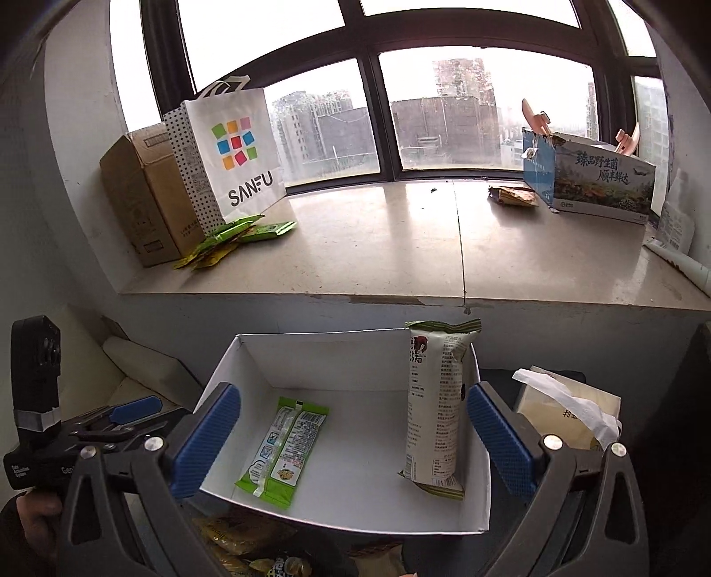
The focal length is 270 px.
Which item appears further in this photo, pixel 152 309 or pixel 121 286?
pixel 121 286

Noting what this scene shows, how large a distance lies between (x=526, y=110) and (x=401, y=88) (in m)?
0.345

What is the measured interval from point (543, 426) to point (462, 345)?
4.79 inches

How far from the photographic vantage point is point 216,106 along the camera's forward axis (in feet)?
1.677

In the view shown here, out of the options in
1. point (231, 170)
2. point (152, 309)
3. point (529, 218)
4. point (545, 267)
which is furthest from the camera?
point (231, 170)

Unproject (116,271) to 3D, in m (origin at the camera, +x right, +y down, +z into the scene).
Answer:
(-0.721, -0.108, 0.607)

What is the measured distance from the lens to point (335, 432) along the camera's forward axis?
32.7 centimetres

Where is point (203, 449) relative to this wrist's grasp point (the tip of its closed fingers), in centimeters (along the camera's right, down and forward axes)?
(-5.1, 1.2, -5.6)

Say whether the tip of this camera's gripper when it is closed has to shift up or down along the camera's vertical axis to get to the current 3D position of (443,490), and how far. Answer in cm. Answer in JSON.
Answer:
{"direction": "down", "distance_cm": 15.4}

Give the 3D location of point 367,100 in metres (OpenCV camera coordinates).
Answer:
(0.047, -0.582, 0.608)

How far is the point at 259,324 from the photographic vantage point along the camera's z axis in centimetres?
44.2

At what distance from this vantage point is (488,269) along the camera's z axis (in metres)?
0.324

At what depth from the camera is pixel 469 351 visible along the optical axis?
0.248 metres

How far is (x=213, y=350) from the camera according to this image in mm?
572

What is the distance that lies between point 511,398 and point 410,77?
0.796 m

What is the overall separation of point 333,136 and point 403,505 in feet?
2.955

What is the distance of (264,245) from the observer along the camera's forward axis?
540 millimetres

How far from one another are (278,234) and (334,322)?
259 millimetres

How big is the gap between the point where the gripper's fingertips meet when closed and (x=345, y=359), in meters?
0.200

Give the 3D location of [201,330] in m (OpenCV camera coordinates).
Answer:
(-0.325, 0.052, 0.533)

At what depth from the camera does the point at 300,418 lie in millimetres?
343

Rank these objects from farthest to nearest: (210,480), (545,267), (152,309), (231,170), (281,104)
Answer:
(281,104)
(231,170)
(152,309)
(545,267)
(210,480)

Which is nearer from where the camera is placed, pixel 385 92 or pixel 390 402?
pixel 390 402

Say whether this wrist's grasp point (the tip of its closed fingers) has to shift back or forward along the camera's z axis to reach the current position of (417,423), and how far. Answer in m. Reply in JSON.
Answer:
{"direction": "forward", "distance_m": 0.113}

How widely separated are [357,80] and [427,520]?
0.955 m

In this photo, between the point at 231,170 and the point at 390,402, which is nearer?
the point at 390,402

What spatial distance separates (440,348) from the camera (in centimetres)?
23.9
